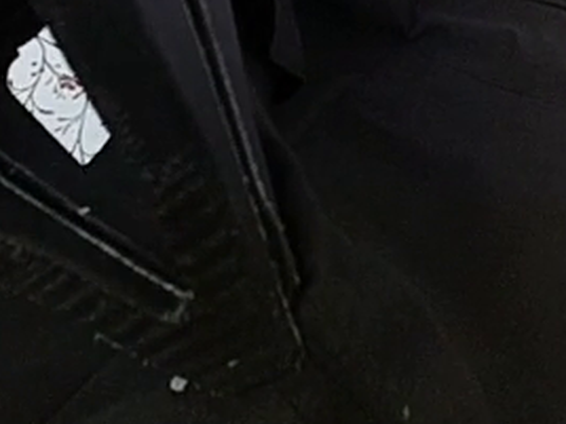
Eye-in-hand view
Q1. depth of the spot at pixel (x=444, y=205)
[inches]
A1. about 13.8in

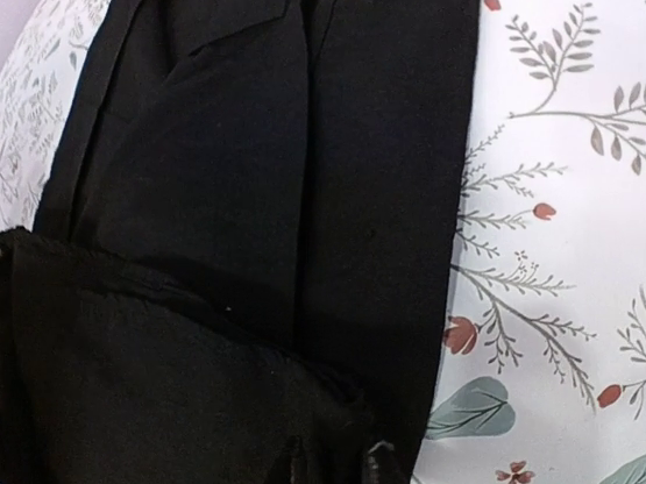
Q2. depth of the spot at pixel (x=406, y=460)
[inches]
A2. about 4.3in

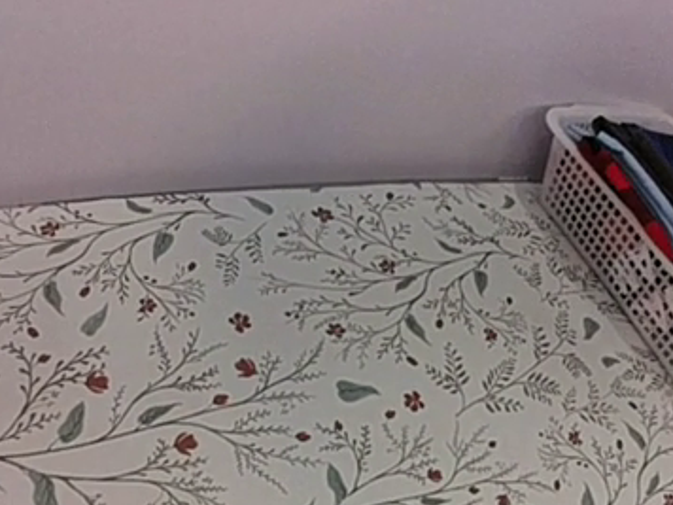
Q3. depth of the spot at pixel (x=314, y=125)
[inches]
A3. about 22.2in

